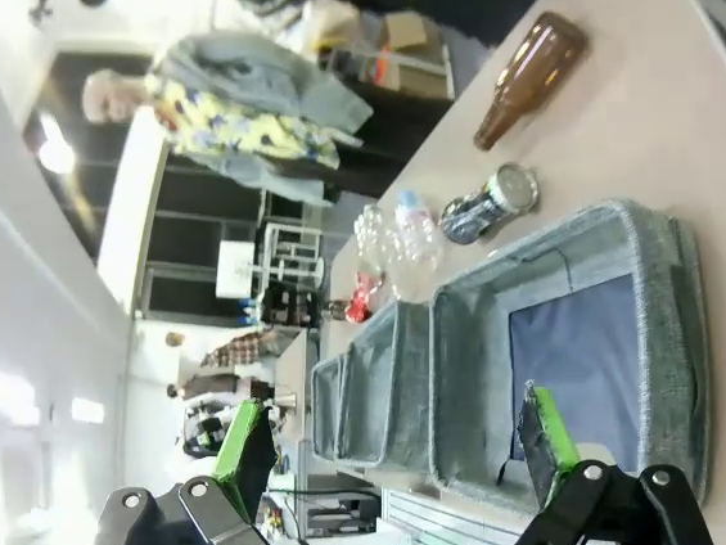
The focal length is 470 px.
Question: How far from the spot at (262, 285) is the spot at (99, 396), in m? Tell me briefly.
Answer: Somewhere around 2.27 meters.

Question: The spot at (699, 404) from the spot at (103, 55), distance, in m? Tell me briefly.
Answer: Around 4.76 meters.

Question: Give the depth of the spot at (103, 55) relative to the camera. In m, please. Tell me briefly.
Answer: Somewhere near 3.57 meters.

